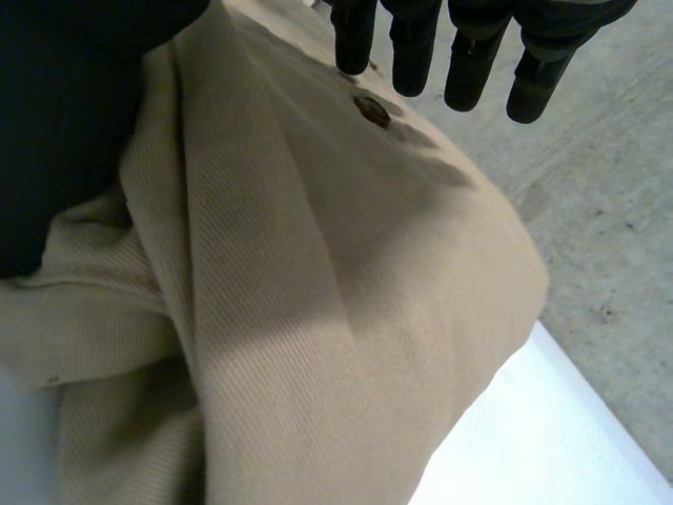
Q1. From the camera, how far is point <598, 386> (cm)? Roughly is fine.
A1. around 55 centimeters

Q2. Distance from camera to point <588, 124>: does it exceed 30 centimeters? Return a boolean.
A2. true

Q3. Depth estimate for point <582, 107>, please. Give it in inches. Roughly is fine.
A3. around 23 inches

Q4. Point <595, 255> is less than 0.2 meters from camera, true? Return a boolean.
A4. false

